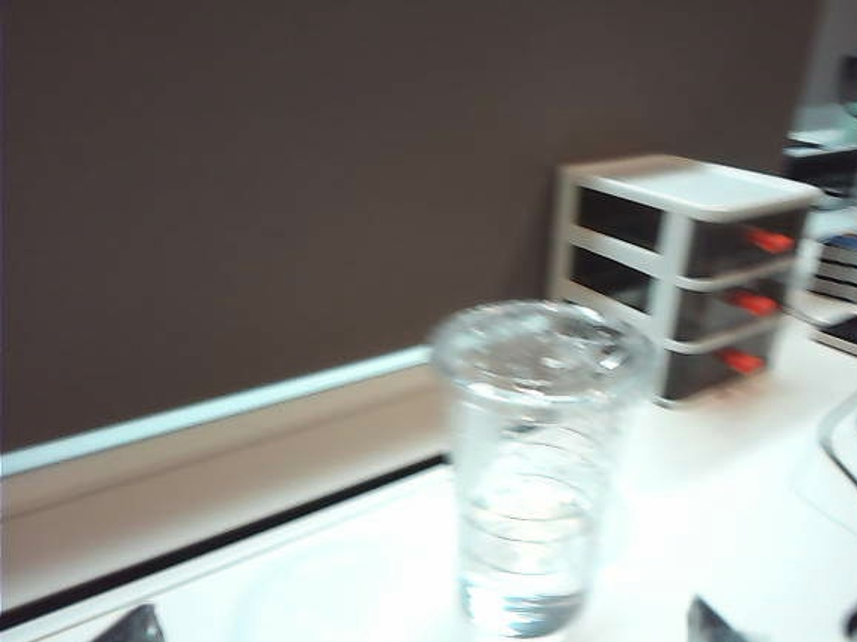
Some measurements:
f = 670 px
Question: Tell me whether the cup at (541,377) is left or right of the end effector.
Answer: Right

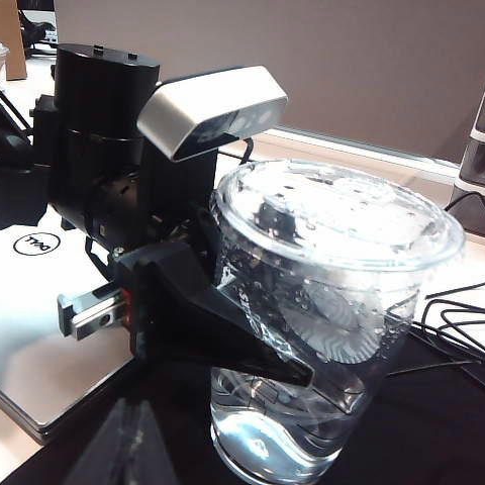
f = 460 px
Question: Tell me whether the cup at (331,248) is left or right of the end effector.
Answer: Right

